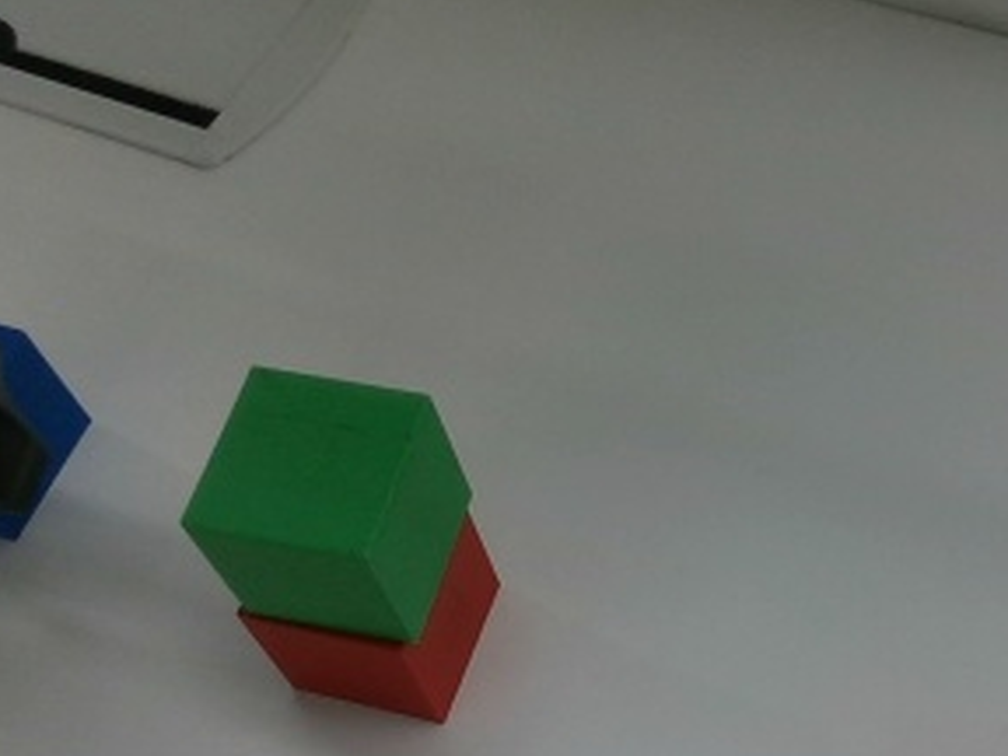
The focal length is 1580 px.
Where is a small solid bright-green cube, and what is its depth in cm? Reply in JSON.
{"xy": [323, 519], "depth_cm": 40.0}
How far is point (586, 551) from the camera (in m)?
0.497
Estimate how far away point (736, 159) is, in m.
0.572
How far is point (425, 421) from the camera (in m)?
0.417
